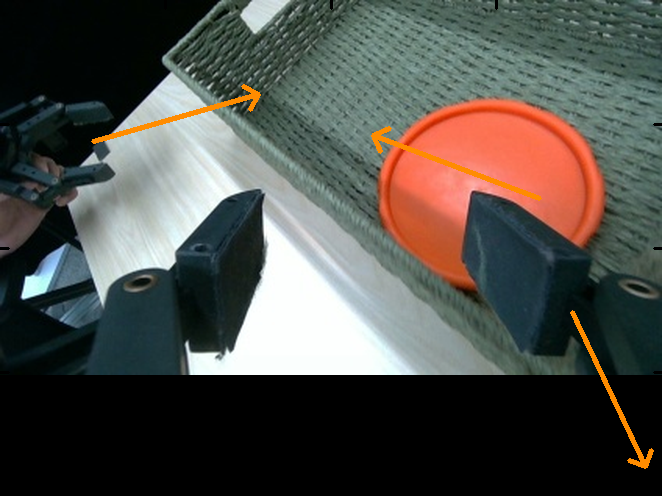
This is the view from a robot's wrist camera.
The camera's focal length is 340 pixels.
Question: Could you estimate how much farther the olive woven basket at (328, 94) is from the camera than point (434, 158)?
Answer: The olive woven basket at (328, 94) is farther by 0.108 meters.

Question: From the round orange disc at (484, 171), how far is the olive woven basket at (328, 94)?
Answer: About 0.195 meters apart.

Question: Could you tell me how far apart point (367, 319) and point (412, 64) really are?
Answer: 0.250 meters

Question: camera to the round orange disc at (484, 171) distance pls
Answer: Depth: 0.250 meters.

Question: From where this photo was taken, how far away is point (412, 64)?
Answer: Depth: 0.348 meters.

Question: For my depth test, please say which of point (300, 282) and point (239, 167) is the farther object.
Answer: Point (239, 167) is more distant.

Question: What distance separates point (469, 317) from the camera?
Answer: Close to 0.131 meters.

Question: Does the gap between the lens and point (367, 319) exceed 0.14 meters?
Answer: Yep.

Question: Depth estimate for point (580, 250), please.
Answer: 0.068 meters or so.

